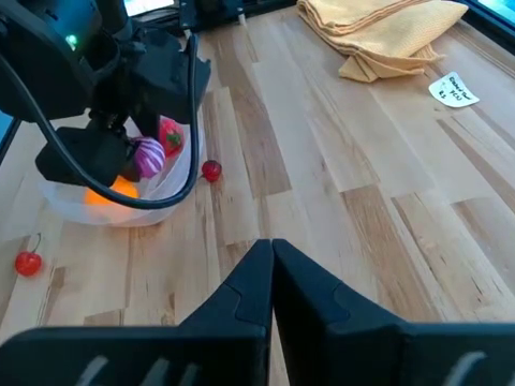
[INFO] the red toy seen at [28, 258] gripper-relative location: left: 9in, down: 5in and forward: 9in
[INFO] distance, fingertips to the white tag seen at [447, 90]: 17in
[INFO] camera-to-red fruit seen at [211, 169] distance: 16in
